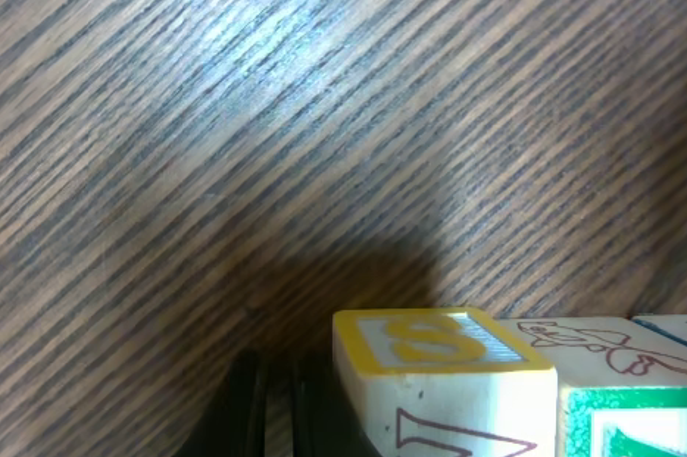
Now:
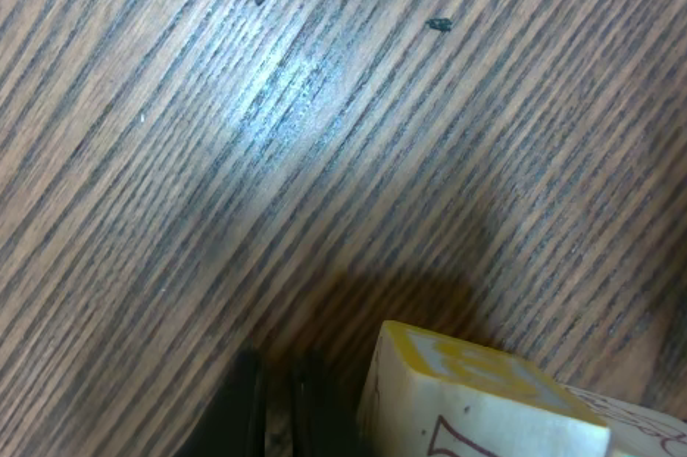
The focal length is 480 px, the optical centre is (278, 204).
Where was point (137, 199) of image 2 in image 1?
[168, 33]
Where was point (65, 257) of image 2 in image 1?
[74, 78]
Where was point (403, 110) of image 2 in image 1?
[464, 7]
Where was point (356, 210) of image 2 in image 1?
[393, 98]
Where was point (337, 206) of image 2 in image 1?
[375, 89]
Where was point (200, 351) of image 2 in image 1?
[199, 207]
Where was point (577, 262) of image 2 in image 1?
[589, 198]
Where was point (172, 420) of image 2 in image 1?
[153, 273]
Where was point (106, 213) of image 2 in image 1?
[130, 41]
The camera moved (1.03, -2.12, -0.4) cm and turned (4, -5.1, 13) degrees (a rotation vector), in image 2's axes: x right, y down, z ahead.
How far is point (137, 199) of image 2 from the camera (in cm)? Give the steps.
Match in image 1: (168, 33)
Lens distortion: small
Without the rotation = (168, 33) rotated by (-4, 5.1, -13) degrees = (183, 96)
Parallax in y = 96 - 199 = -103 px
Pixels from centre = 96 - 204 = -108 px
Depth = (focal length * move down - pixels from centre * move ahead) / parallax = (480 * (-2.12) - (-108) * (-0.4)) / (-103) = (-1017.6 - 43.2) / (-103) = -1060.8 / (-103) = 10.3 cm
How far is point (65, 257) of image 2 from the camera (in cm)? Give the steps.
Match in image 1: (74, 78)
Lens distortion: small
Without the rotation = (74, 78) rotated by (-4, 5.1, -13) degrees = (106, 158)
Parallax in y = 158 - 257 = -99 px
Pixels from centre = 158 - 204 = -46 px
Depth = (focal length * move down - pixels from centre * move ahead) / parallax = (480 * (-2.12) - (-46) * (-0.4)) / (-99) = (-1017.6 - 18.4) / (-99) = -1036 / (-99) = 10.5 cm
